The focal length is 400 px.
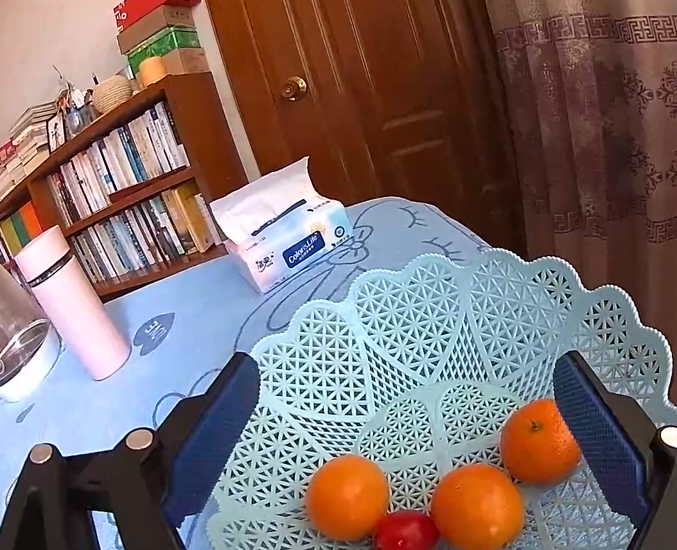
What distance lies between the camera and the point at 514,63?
2.338ft

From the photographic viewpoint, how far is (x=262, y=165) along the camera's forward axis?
4.045 feet

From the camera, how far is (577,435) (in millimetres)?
84

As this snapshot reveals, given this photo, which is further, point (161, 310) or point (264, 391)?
point (161, 310)

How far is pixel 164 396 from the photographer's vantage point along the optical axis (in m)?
0.31

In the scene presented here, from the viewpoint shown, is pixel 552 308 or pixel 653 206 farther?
pixel 653 206

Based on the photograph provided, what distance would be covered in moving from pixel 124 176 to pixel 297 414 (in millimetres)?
1226

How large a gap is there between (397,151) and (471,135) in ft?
0.74

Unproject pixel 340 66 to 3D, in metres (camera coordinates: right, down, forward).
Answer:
(-0.013, -0.604, 1.039)

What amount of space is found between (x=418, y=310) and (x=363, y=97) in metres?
0.99

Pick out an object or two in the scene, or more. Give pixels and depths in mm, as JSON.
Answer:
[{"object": "basket", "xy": [440, 328], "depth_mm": 240}]

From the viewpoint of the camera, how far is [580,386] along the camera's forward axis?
83mm

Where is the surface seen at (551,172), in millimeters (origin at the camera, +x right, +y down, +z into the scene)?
(437, -212, 714)

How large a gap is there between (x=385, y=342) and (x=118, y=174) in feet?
4.09

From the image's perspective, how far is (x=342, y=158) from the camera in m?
1.17

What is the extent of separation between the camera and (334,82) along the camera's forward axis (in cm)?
106.6

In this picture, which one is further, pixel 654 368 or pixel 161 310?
pixel 161 310

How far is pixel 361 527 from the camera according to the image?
144 mm
